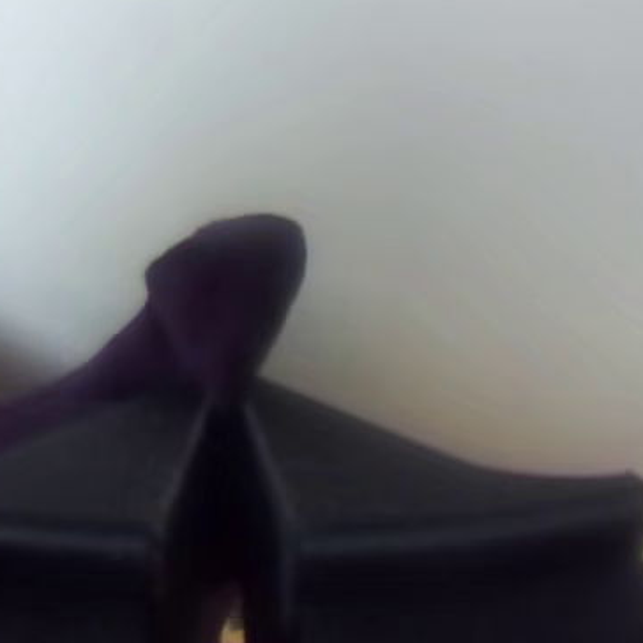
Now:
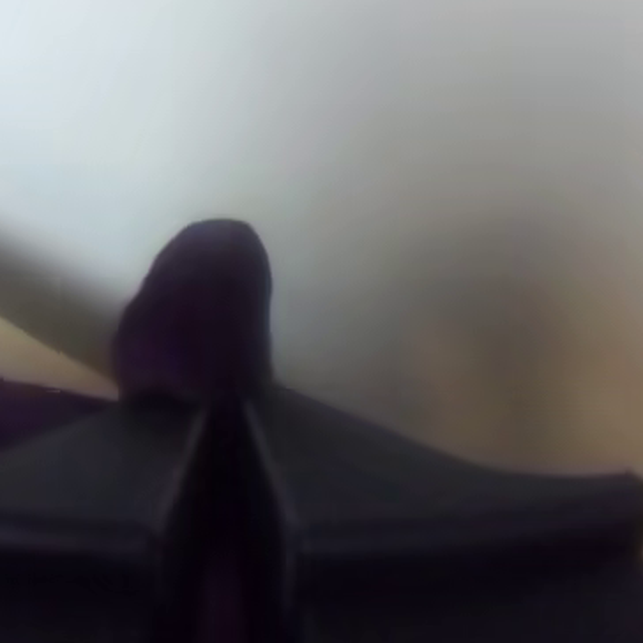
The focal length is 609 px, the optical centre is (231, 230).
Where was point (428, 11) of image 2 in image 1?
[261, 112]
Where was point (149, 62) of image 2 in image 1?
[26, 106]
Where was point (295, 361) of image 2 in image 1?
hidden
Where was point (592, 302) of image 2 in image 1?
[362, 359]
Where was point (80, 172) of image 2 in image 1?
out of view
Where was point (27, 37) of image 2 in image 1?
out of view
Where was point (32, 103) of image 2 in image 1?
out of view
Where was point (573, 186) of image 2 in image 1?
[354, 265]
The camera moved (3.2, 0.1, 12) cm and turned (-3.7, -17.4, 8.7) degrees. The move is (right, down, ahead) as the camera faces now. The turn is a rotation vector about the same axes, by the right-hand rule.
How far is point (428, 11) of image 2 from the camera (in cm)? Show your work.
Same point in image 1: (261, 112)
Lens distortion: too large to triangulate
Depth ~ 45.0 cm
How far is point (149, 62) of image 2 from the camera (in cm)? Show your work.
Same point in image 1: (26, 106)
Lens distortion: too large to triangulate
Depth ~ 60.8 cm
